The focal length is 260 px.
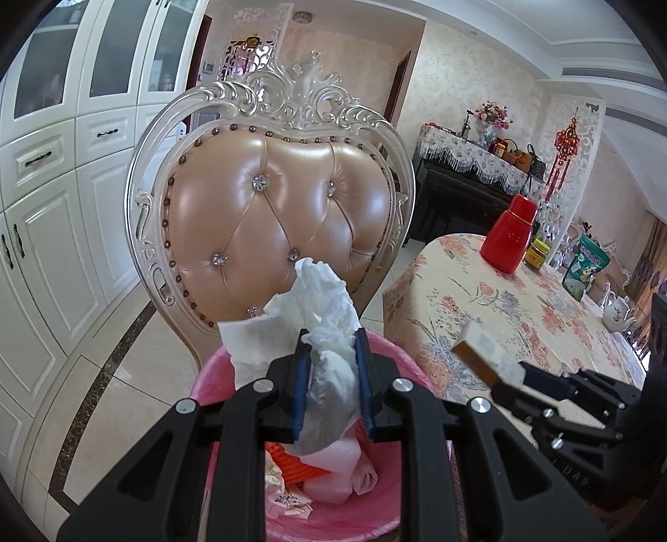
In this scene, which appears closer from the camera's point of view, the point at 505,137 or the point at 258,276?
the point at 258,276

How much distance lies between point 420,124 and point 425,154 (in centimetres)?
45.4

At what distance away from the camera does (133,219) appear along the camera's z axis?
26.3cm

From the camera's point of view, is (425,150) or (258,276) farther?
(425,150)

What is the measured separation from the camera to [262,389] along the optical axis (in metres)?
0.07

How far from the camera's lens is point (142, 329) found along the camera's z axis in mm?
1002

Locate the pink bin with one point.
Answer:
(409, 375)

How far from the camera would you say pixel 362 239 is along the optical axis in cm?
49.5

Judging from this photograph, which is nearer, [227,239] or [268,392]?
[268,392]

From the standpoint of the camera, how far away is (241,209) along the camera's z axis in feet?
1.14

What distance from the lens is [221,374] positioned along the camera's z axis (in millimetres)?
221

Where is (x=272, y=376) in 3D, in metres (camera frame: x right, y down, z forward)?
(-0.021, 0.035, 0.082)

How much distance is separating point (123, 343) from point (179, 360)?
0.33 metres

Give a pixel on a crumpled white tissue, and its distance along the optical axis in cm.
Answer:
(321, 317), 11.0 cm

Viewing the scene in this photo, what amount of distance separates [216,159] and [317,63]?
245mm

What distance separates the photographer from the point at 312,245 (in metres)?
0.43

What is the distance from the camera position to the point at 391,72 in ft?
9.32

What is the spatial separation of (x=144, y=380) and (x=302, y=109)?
1.14 m

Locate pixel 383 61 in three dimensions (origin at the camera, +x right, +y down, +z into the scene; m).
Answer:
(0.754, -3.116, 2.761)
